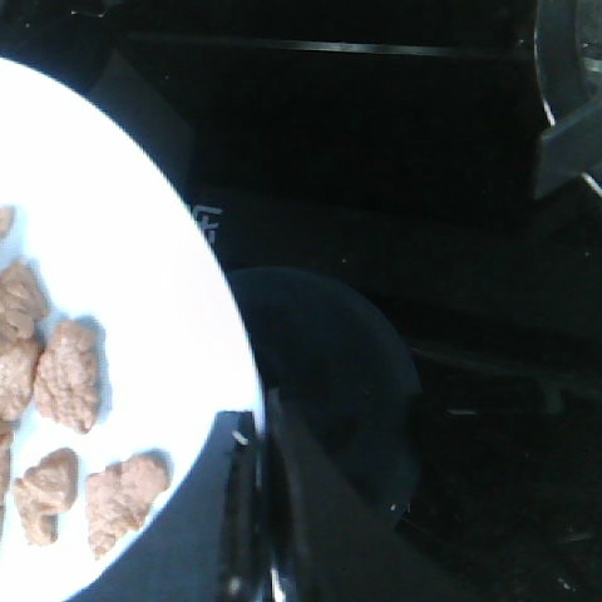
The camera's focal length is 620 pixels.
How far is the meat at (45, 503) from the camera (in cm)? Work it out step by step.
Actual span ≈ 2.1 cm
Endpoints: (45, 457), (45, 544)
Span in pixels = 544 - 457 = 87 px
Depth = focal length * actual span / span in pixels = 620 * 2.1 / 87 = 15.0 cm
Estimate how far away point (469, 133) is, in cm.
22.5
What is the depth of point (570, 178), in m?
0.201
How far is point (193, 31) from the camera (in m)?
0.278
